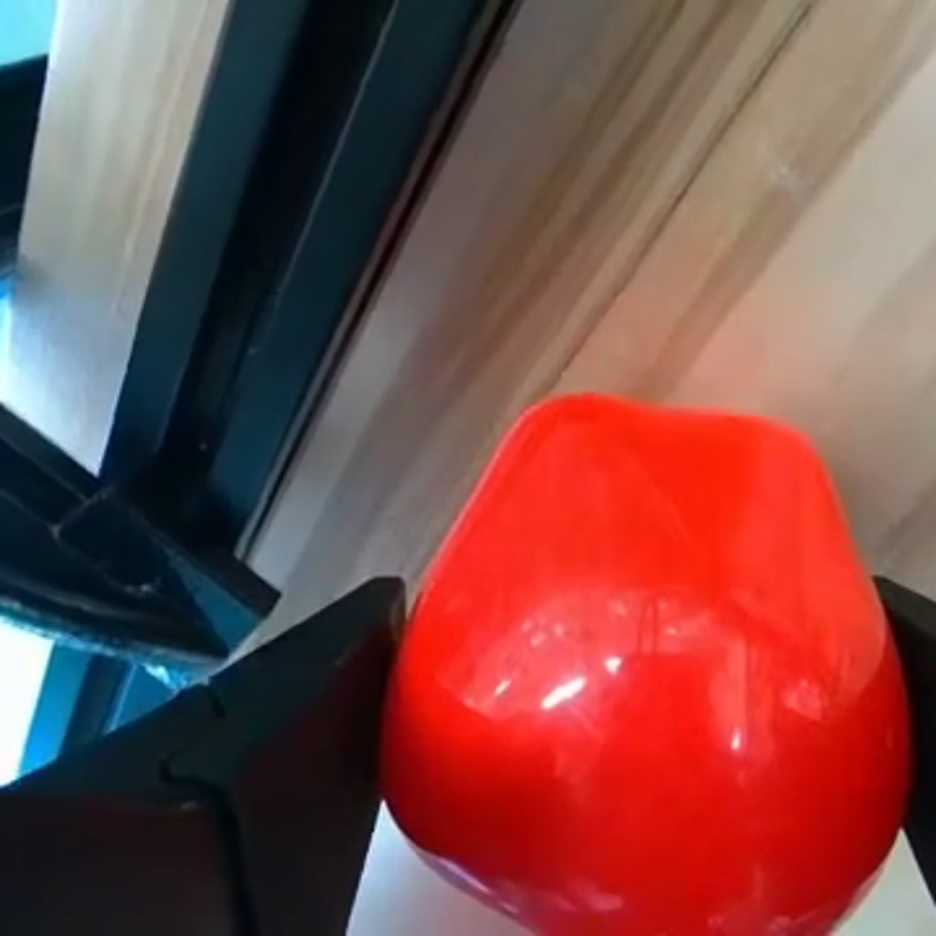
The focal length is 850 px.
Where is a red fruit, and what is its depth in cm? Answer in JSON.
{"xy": [646, 731], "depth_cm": 7.4}
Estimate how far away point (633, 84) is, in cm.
8.9
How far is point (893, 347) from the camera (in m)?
0.101
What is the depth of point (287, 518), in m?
0.133
